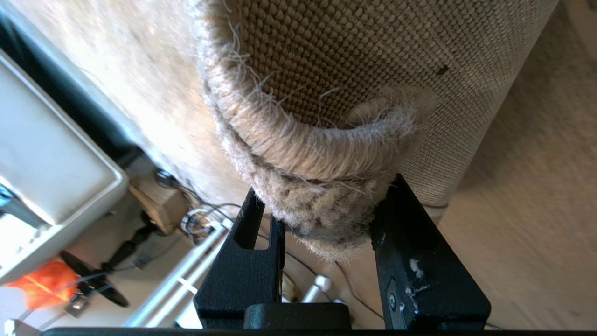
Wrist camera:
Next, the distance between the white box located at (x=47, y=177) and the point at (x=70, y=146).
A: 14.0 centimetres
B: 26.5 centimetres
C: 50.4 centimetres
A
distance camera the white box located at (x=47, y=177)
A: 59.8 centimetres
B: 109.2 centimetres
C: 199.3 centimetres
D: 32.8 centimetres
B
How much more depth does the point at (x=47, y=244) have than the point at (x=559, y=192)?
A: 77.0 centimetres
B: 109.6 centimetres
A
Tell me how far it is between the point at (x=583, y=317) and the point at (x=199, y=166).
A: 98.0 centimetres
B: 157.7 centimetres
A
